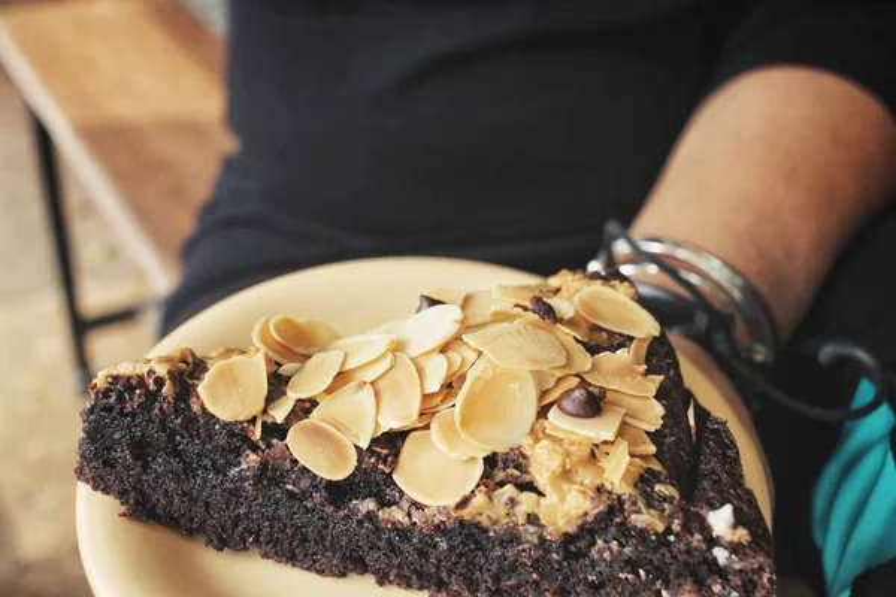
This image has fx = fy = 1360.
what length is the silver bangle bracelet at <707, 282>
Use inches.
2.6
